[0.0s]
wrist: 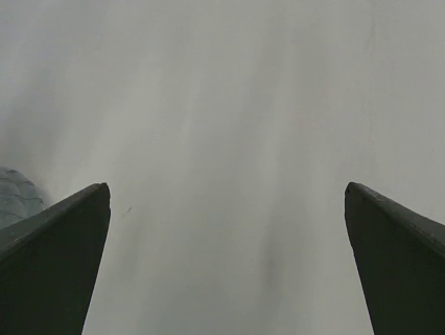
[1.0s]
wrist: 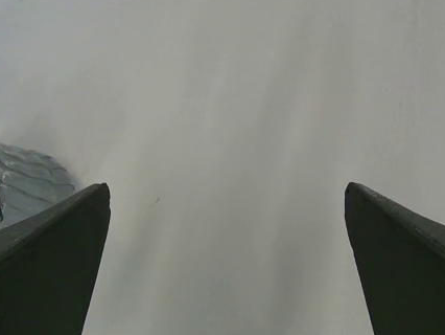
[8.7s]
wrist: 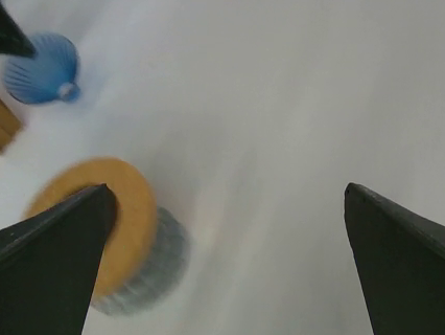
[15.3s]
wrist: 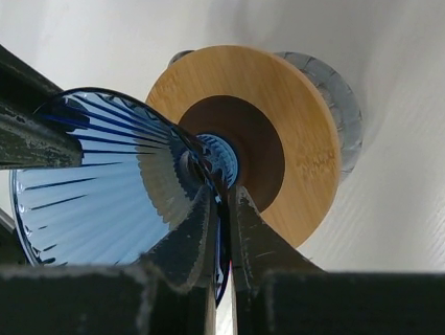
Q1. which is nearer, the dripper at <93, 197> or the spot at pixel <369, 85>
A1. The dripper at <93, 197>

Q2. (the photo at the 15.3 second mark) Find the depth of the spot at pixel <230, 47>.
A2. Approx. 8.2 inches

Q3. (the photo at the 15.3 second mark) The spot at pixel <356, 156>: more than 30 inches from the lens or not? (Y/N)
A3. N

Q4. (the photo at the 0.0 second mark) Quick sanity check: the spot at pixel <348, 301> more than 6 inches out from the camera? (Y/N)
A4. Y

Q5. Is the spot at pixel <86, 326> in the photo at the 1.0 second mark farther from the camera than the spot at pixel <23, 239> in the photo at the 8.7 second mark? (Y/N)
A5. Y

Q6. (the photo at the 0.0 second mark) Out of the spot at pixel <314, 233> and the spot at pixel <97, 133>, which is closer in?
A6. The spot at pixel <314, 233>

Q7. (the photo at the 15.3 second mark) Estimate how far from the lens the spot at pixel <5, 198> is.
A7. Approx. 20.0 inches

